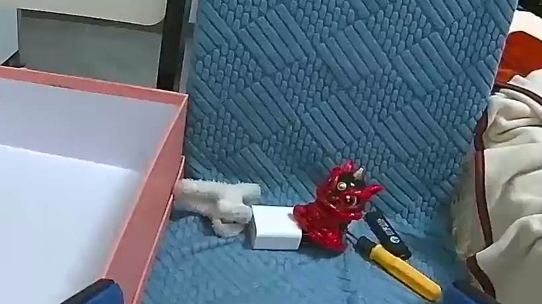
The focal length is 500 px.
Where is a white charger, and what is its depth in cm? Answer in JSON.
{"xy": [275, 235], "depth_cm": 53.7}
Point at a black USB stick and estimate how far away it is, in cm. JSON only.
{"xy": [387, 232], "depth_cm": 60.3}
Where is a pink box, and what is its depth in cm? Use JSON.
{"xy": [127, 232], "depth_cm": 36.2}
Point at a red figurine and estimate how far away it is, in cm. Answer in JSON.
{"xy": [336, 205], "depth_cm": 53.0}
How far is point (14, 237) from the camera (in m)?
0.478
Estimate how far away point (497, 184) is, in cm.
52.1
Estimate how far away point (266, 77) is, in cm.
56.2
